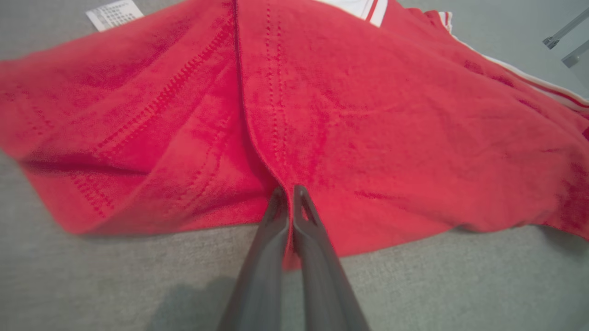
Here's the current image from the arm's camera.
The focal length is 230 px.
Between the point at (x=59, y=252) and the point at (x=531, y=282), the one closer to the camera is the point at (x=59, y=252).
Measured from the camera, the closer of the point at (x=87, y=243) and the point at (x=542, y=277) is the point at (x=87, y=243).
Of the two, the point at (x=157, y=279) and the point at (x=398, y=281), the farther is the point at (x=398, y=281).
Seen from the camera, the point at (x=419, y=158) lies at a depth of 123 millimetres.
